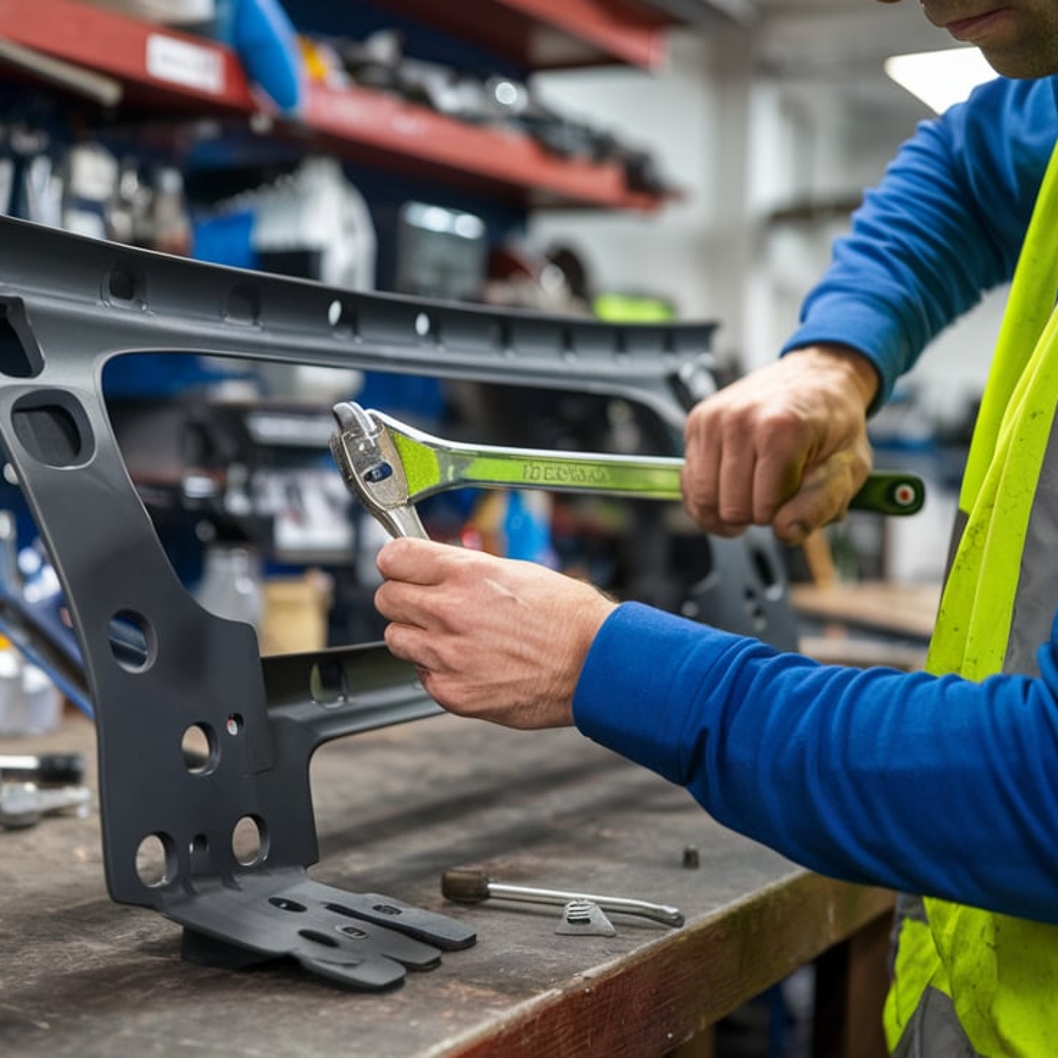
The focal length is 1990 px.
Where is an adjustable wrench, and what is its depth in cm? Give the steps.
Position in the image: (453, 465)
Edge pixels: (334, 453), (922, 493)
Size in the image = √((922 - 334)² + (493 - 453)²) = 589 px
Real size ≈ 30.2 cm
Distance = focal length · real size / size in the image = 1990 · 30.2 / 589 = 102.0 cm
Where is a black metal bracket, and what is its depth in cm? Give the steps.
Position in the image: (132, 584)
Edge pixels: (72, 236), (434, 960)
Size in the image = √((434 - 72)² + (960 - 236)²) = 809 px
Real size ≈ 38.5 cm
Distance = focal length · real size / size in the image = 1990 · 38.5 / 809 = 94.7 cm
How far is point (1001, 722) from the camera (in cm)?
78.8
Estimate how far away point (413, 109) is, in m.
1.983
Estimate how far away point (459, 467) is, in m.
1.022
